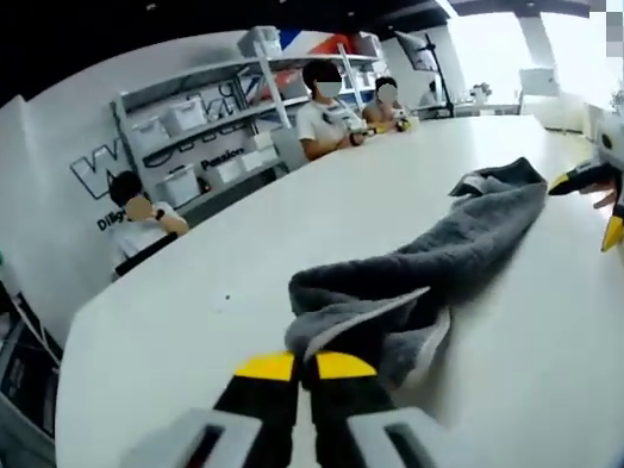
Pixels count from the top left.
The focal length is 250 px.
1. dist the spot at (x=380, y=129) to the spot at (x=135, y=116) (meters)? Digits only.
2.64
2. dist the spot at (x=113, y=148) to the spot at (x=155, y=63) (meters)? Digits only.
1.23
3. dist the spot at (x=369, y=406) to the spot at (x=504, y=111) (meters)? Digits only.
4.04
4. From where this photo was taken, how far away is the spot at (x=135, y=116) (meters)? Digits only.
2.11
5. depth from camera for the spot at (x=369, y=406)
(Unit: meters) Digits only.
0.06
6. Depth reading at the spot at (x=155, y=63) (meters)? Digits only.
2.20
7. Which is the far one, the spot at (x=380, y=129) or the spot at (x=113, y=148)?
spot at (x=113, y=148)
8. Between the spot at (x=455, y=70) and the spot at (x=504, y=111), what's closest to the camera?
spot at (x=504, y=111)
